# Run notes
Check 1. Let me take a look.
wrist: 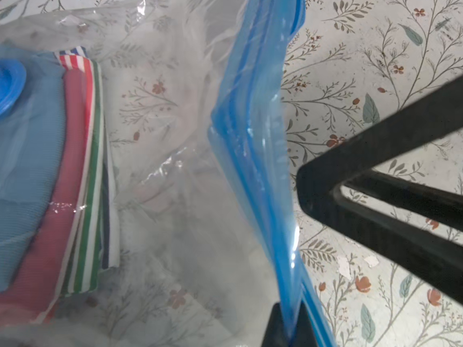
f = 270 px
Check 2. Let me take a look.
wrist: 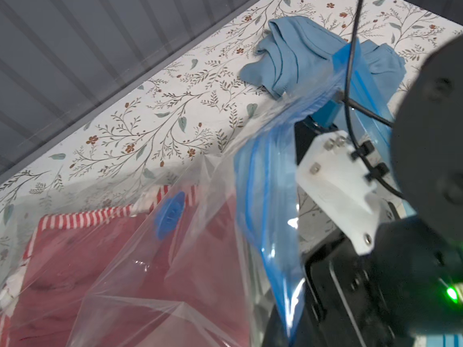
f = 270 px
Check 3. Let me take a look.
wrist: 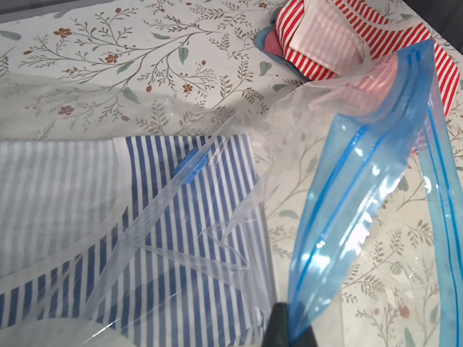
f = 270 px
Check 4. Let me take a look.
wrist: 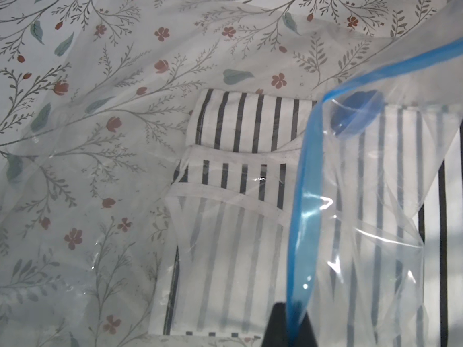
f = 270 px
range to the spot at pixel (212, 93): 11 inches
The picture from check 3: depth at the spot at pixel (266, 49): 16 inches
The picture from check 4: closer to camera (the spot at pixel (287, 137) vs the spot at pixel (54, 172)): the spot at pixel (287, 137)
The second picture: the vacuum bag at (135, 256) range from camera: 14 inches
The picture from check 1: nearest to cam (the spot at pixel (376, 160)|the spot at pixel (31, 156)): the spot at pixel (376, 160)
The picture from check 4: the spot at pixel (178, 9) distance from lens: 13 inches
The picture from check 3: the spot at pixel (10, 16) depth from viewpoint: 17 inches
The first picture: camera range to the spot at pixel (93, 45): 12 inches
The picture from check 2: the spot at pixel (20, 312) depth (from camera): 14 inches
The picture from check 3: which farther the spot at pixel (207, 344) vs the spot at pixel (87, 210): the spot at pixel (87, 210)
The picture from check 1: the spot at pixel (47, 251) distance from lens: 8 inches
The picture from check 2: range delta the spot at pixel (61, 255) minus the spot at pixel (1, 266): -2 inches
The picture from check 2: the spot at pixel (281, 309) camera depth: 3 inches
